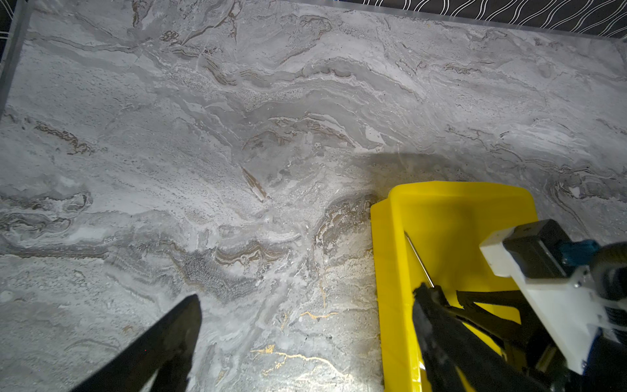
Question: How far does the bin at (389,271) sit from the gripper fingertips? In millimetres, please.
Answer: 166 mm.

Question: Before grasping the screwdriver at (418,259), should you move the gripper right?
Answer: Yes.

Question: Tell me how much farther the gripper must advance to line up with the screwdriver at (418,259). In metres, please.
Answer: 0.157 m.

